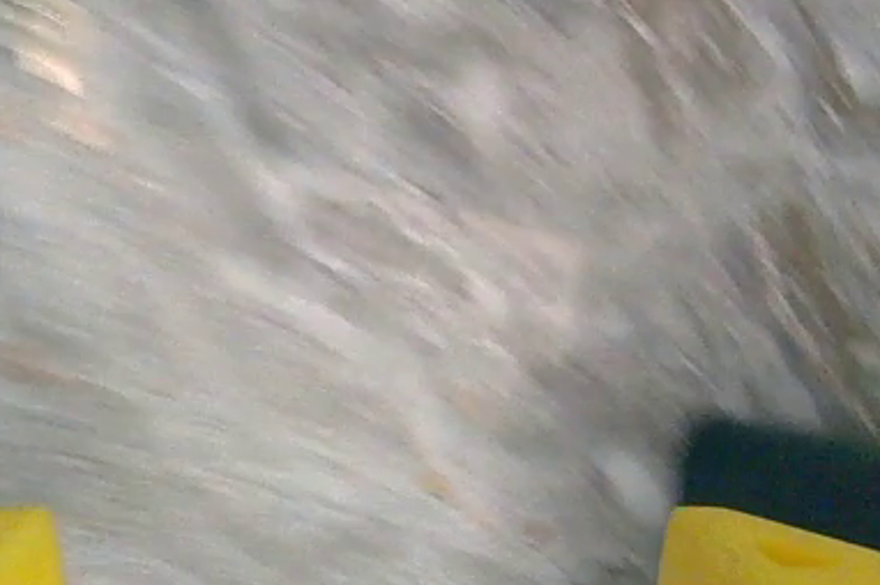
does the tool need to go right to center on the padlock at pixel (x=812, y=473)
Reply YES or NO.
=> YES
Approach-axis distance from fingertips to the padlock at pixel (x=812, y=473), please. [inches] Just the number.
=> 3.9
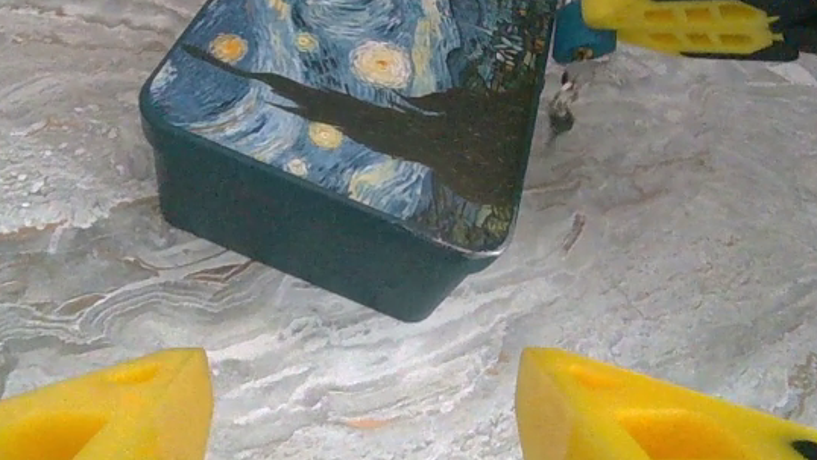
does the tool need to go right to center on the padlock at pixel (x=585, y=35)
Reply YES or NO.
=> YES
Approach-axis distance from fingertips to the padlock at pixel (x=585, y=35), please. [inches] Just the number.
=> 6.2
